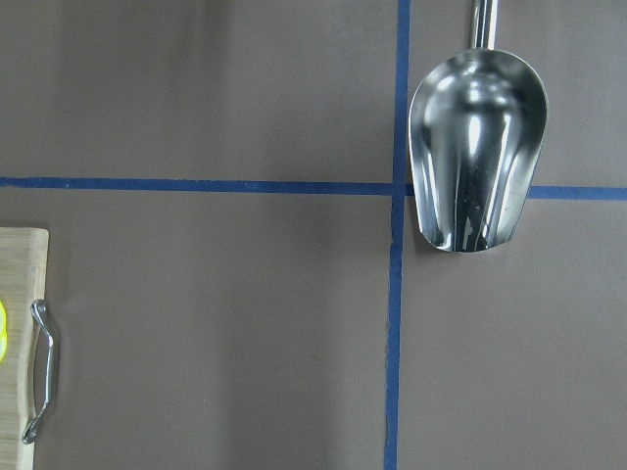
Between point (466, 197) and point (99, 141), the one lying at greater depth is point (99, 141).
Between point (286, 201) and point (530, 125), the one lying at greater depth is point (286, 201).
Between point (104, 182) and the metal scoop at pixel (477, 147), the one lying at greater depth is point (104, 182).
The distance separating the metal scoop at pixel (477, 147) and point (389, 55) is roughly 11.2 cm.
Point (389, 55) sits 38.0 cm from the camera.
